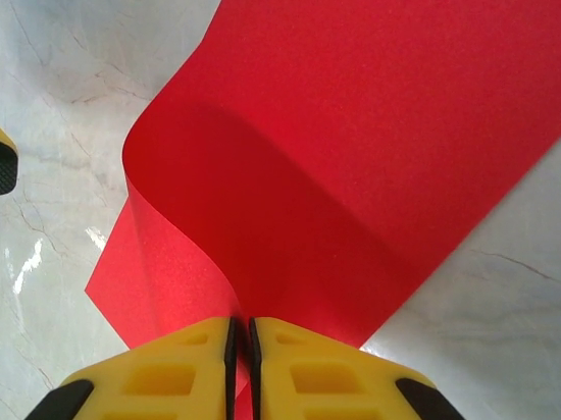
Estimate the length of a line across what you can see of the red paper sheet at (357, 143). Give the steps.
Real size ~ 12.8 cm
Opposite edges: (125, 143), (552, 143)
Size in pixels = 552 - 125 = 427 px
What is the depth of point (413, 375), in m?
0.063
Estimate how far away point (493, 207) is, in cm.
9.0
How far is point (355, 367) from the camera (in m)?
0.067
